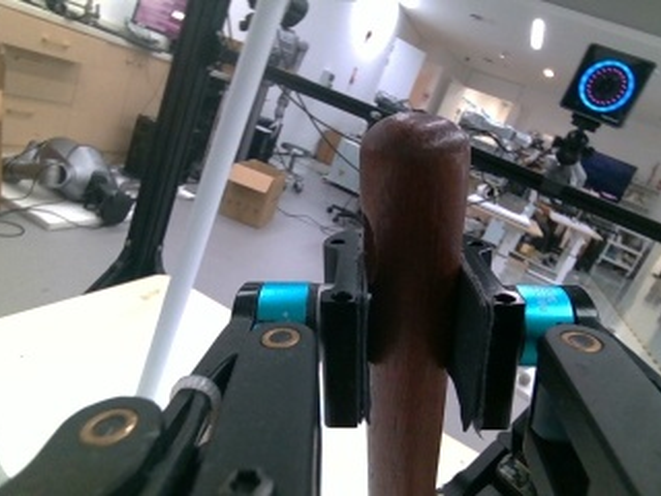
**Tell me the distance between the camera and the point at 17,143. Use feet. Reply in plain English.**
Relative to the camera, the point at 17,143 sits at a depth of 8.3 ft.

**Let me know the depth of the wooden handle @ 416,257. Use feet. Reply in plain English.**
In this image, the depth of the wooden handle @ 416,257 is roughly 0.3 ft.

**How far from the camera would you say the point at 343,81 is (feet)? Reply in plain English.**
Relative to the camera, the point at 343,81 sits at a depth of 16.7 ft.

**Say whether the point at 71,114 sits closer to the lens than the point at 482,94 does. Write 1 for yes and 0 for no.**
1

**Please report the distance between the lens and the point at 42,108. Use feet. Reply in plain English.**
Relative to the camera, the point at 42,108 sits at a depth of 8.4 ft.

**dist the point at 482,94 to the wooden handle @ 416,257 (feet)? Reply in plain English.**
distance from the point at 482,94 to the wooden handle @ 416,257 is roughly 19.0 ft

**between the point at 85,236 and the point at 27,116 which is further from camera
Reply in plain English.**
For the point at 85,236 versus the point at 27,116, the deeper object is the point at 27,116.

